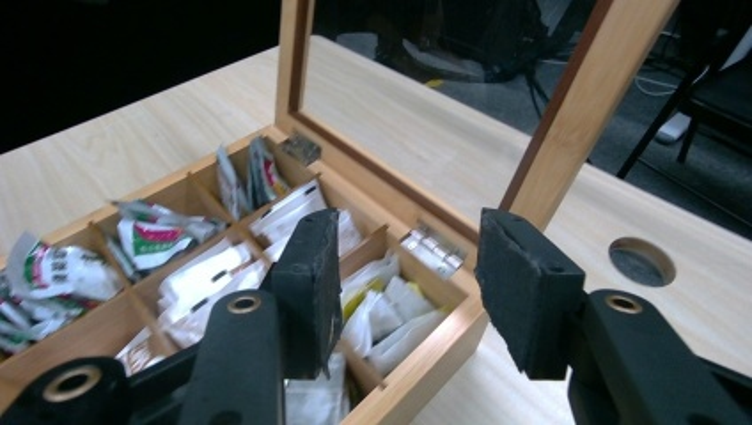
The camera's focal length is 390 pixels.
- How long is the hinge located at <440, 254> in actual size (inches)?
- 1.5 in
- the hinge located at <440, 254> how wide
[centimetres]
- 2.0 cm
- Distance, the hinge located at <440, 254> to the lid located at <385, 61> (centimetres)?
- 12.4 cm
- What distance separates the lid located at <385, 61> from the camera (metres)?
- 0.238 m
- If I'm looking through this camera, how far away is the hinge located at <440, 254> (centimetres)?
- 23.4 cm
